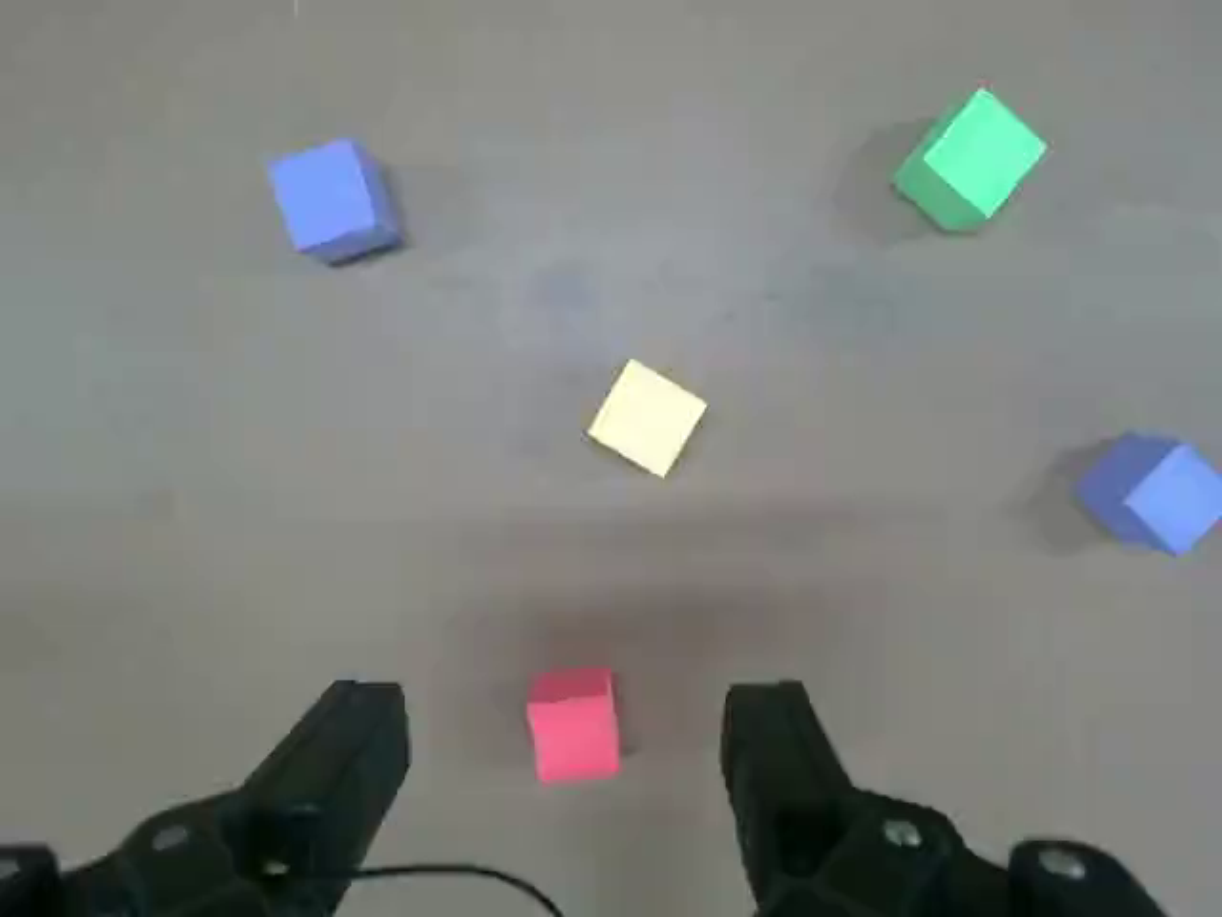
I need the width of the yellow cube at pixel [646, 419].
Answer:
6.1 centimeters.
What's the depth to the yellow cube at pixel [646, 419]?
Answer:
50.3 centimeters.
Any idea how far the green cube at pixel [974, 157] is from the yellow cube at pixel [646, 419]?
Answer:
28.4 centimeters.
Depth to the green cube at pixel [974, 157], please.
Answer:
49.6 centimeters.
